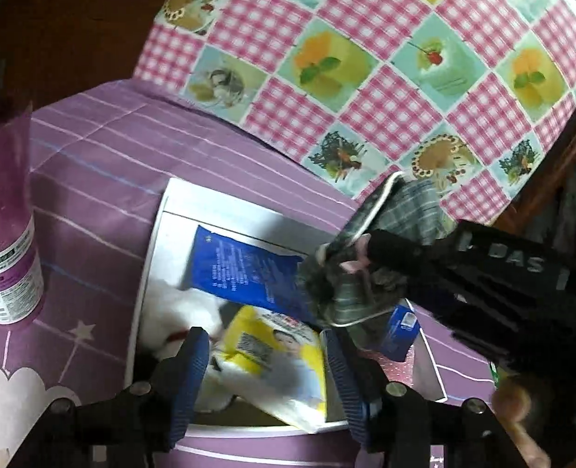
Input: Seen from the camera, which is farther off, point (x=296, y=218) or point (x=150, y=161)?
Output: Between point (x=296, y=218) and point (x=150, y=161), the more distant from the lens is point (x=296, y=218).
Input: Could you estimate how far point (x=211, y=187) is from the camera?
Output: In this image, the depth of point (x=211, y=187) is roughly 32.5 cm.
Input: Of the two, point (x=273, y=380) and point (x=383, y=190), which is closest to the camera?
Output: Out of point (x=273, y=380) and point (x=383, y=190), closest to the camera is point (x=273, y=380).
